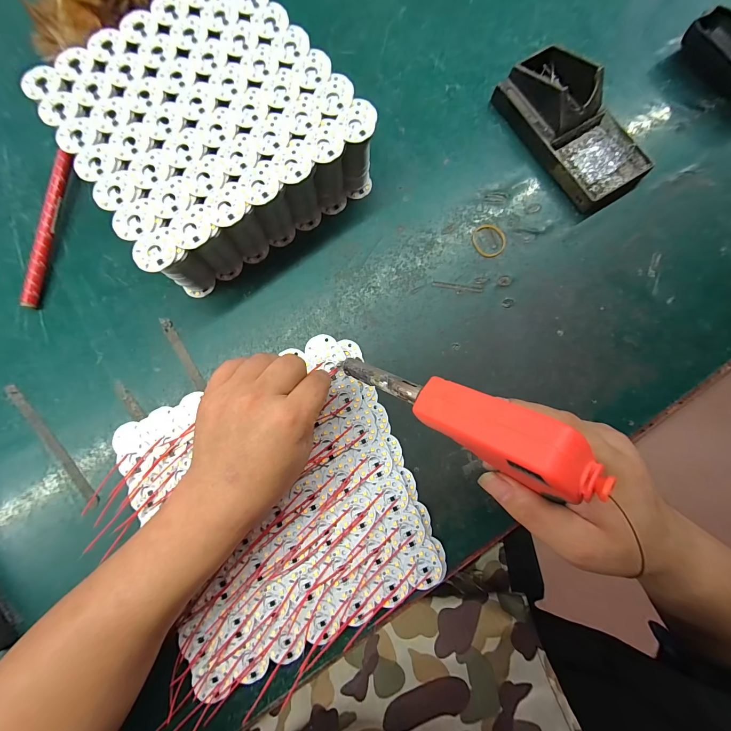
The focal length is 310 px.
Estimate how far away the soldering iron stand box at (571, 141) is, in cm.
31.1
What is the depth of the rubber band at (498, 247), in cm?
31.1
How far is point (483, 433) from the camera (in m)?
0.177
